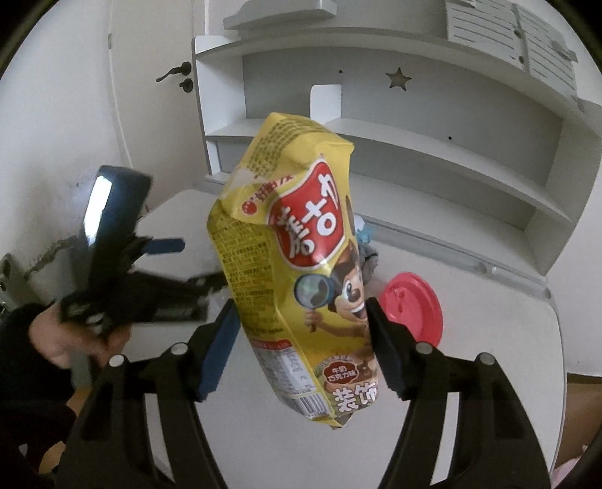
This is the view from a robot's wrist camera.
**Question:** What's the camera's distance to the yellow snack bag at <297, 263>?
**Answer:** Approximately 3.2 in.

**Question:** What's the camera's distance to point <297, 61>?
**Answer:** Approximately 14.5 in.

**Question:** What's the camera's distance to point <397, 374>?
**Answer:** Approximately 2.7 in.

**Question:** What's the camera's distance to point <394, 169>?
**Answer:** Approximately 17.0 in.

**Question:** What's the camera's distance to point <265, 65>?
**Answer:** Approximately 15.7 in.

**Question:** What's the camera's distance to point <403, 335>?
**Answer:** Approximately 3.2 in.

